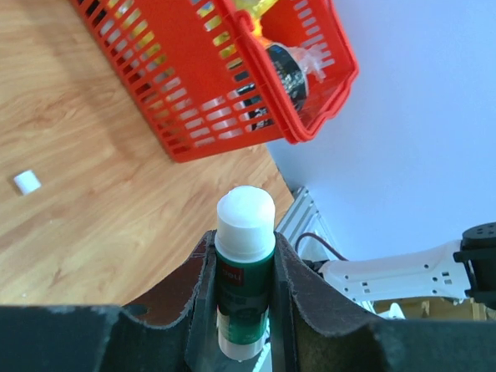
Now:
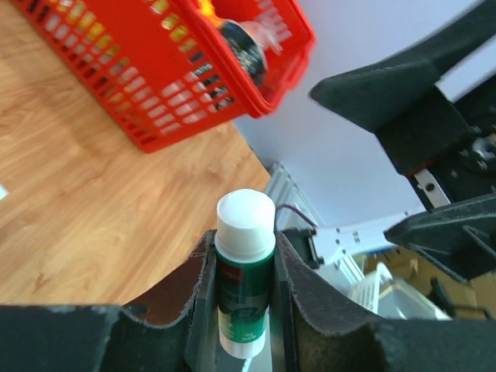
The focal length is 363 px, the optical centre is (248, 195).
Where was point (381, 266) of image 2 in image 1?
[394, 305]
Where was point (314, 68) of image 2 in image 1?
[353, 100]
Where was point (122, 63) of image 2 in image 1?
[167, 73]
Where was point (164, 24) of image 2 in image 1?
[213, 40]
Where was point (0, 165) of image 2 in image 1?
[37, 157]
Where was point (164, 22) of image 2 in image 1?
[214, 38]
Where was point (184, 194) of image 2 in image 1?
[208, 207]
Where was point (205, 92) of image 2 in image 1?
[245, 111]
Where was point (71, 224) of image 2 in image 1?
[95, 223]
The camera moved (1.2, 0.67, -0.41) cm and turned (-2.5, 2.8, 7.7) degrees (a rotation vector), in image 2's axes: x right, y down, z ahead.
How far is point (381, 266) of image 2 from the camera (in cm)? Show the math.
Match in image 1: (394, 305)
Lens distortion: small
With the camera's turn undone = (394, 305) rotated by (2.5, -2.8, -7.7) degrees = (384, 267)
Disparity in x = 384 - 381 = 3 px, too small to triangulate
Depth ≈ 89.9 cm
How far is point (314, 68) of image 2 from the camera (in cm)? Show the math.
Match in image 1: (353, 100)
Lens distortion: small
With the camera's turn undone = (353, 100) rotated by (2.5, -2.8, -7.7) degrees = (321, 72)
Disparity in x = 321 - 314 = 7 px, too small to triangulate
Depth ≈ 72.9 cm
